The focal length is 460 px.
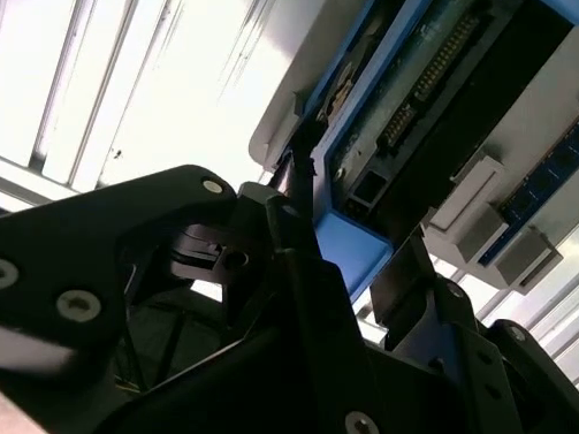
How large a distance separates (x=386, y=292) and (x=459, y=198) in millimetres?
162

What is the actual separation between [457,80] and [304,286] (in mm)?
60

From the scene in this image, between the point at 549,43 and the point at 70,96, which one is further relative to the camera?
the point at 70,96

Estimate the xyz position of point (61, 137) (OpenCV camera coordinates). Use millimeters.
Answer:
(-136, -47, 282)

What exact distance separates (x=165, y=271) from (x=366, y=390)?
5.6 centimetres

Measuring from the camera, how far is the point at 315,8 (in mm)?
241

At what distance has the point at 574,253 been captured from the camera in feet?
1.013

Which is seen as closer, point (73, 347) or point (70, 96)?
point (73, 347)

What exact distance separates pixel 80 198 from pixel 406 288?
0.273ft

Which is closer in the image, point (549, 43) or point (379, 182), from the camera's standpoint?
point (549, 43)

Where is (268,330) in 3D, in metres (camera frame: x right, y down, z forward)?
(-0.004, 0.021, 0.084)

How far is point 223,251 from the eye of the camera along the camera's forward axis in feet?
0.355

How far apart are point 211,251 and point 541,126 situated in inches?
9.06

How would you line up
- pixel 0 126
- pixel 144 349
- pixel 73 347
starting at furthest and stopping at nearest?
pixel 144 349
pixel 0 126
pixel 73 347

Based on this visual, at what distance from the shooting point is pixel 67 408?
6.0 cm

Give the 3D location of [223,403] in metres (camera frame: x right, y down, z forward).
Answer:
(-0.010, 0.027, 0.066)

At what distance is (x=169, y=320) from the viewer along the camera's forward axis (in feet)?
4.507

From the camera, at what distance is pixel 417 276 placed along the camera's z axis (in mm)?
122

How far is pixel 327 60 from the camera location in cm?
24.8

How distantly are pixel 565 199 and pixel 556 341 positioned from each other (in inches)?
5.27

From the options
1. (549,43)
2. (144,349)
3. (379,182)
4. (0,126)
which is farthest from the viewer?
(144,349)

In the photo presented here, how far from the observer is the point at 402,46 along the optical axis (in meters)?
0.127

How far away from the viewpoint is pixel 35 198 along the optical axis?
0.986ft
